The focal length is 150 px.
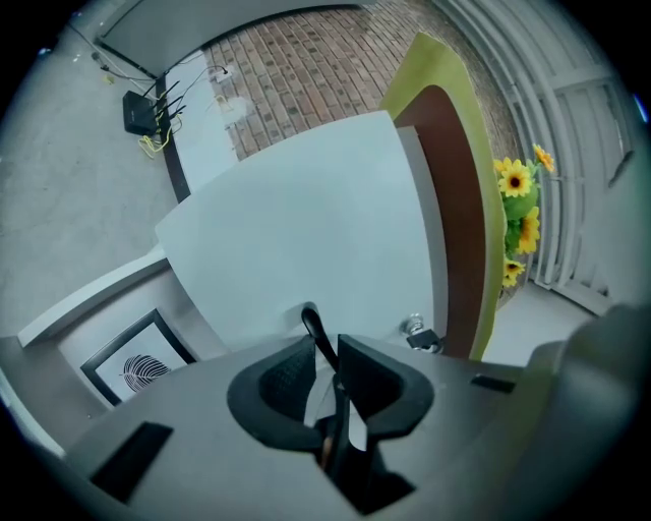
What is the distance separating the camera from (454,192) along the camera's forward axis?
12.5 cm

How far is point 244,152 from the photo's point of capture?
56.9 centimetres

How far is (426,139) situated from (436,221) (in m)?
0.096

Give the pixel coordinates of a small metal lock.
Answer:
(415, 329)

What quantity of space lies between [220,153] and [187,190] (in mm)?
229

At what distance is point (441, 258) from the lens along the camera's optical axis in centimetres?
17.7

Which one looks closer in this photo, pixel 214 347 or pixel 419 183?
pixel 419 183

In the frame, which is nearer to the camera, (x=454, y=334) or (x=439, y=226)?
(x=439, y=226)

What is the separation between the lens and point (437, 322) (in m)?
0.209

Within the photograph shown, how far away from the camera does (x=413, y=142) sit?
0.134m

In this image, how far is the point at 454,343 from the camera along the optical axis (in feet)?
0.653

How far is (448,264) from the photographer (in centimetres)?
17.7

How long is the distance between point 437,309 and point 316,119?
814 mm

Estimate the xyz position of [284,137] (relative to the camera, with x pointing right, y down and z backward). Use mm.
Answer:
(-177, -542, -566)

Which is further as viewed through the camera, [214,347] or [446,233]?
[214,347]

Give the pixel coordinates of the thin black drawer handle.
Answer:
[316, 331]

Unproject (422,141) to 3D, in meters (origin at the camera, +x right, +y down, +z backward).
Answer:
(0.111, -0.134, -0.132)

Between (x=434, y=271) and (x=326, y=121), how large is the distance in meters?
0.750

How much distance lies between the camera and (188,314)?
0.183 metres
